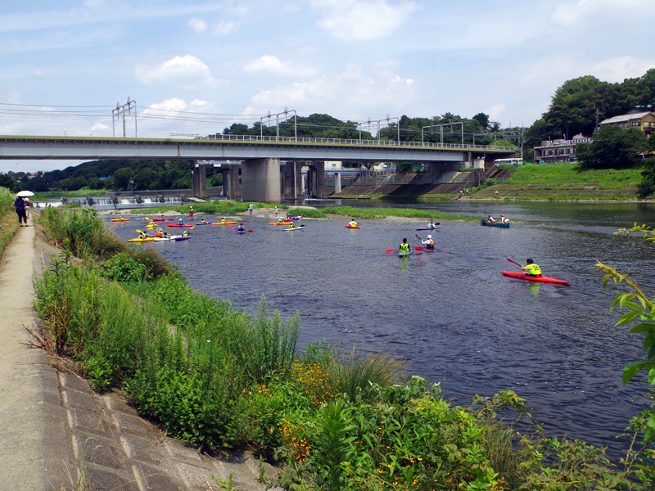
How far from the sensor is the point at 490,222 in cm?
4607

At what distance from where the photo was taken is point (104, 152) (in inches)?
2400

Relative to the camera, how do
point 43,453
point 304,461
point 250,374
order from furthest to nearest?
point 250,374 > point 304,461 > point 43,453

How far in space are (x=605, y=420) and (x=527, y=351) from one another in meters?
3.87

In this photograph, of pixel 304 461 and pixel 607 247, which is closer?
pixel 304 461

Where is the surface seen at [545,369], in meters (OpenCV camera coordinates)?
(5.50, 3.13, 12.57)

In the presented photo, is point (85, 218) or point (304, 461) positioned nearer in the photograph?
point (304, 461)

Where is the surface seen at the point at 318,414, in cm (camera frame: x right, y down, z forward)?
(-13, 223, 647)

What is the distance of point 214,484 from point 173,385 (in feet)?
5.05

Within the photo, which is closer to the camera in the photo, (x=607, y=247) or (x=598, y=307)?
(x=598, y=307)

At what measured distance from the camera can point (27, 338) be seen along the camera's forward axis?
305 inches

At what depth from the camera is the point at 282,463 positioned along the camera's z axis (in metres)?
6.64

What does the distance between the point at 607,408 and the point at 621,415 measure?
12.3 inches

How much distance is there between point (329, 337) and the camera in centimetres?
1431

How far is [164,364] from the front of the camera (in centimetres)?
726

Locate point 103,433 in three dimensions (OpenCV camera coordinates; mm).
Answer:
(-2665, 2235, 5757)

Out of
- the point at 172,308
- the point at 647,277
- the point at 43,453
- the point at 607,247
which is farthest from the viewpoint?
the point at 607,247

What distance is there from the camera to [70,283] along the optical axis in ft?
29.0

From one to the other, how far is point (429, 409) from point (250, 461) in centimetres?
252

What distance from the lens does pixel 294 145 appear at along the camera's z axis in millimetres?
79555

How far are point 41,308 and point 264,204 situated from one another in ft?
209

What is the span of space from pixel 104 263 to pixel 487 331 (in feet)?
41.9

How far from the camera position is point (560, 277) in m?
23.6
